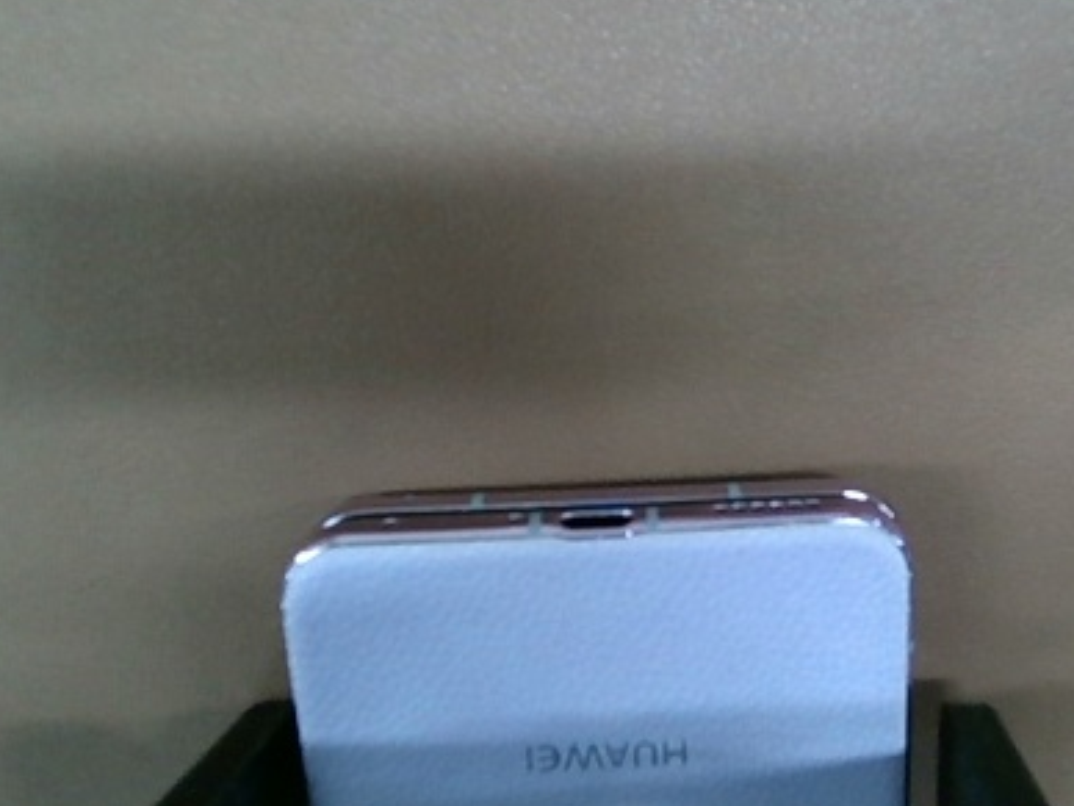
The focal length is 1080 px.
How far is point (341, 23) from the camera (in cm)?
12.2
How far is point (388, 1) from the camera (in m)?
0.122
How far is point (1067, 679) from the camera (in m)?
0.151
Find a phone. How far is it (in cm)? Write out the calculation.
Location: (602, 715)
Edges: (300, 727), (906, 727)
Span in the image = 906 - 300 = 606 px
True span ≈ 7.3 cm
Distance = focal length * true span / span in the image = 1080 * 7.3 / 606 = 13.0 cm
